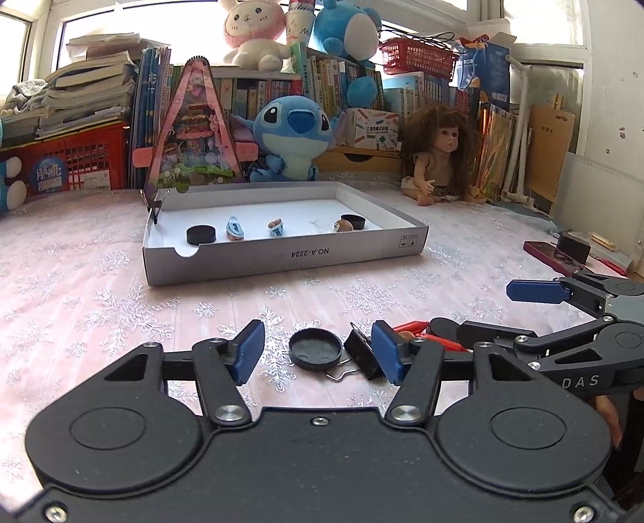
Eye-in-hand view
Checking the grey shallow box against the black disc, the farther from the camera turns out to be the grey shallow box.
From the camera's viewpoint, the farther of the pink triangular toy house and the black binder clip is the pink triangular toy house.
The real width of the black disc is roughly 3.4 centimetres.
A string stretched from the black disc at column 315, row 354 to the pink triangular toy house at column 193, row 133 would measure 43.3 centimetres.
